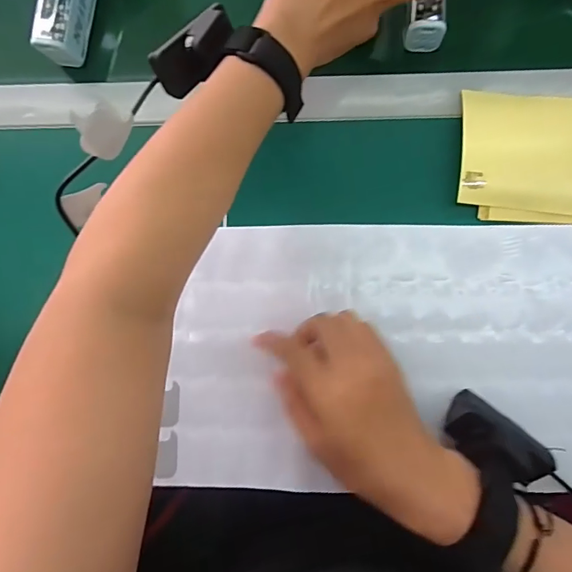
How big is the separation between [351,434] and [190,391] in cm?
14.0

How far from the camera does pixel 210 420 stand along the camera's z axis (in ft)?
1.154

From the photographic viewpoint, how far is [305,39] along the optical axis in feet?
0.963

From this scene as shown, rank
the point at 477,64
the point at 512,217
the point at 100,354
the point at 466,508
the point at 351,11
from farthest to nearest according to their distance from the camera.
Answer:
the point at 477,64
the point at 512,217
the point at 351,11
the point at 466,508
the point at 100,354

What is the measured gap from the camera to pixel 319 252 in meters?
0.341

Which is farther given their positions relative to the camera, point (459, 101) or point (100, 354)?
point (459, 101)

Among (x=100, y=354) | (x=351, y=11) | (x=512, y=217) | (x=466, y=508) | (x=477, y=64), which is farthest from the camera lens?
(x=477, y=64)

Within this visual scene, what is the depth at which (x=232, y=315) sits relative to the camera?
1.150 ft

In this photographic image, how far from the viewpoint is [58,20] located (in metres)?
0.361

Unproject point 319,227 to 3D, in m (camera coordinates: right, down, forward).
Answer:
(0.028, -0.048, 0.339)

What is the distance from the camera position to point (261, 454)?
0.341 meters

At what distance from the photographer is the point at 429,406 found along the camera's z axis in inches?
12.71

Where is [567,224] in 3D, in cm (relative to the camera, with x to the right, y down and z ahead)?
(22.4, -4.9, 32.6)

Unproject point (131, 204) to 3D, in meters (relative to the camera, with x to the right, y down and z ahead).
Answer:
(-0.077, -0.042, 0.224)

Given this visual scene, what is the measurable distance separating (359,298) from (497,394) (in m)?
0.125

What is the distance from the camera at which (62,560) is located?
173 millimetres

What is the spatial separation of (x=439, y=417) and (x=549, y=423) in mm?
85

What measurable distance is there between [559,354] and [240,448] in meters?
0.253

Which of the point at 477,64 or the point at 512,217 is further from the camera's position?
the point at 477,64

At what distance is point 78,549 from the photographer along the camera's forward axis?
17.7 cm

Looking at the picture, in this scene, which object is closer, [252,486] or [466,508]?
[466,508]

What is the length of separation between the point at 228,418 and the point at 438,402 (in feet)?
0.524

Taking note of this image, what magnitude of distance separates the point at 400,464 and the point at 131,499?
0.494ft
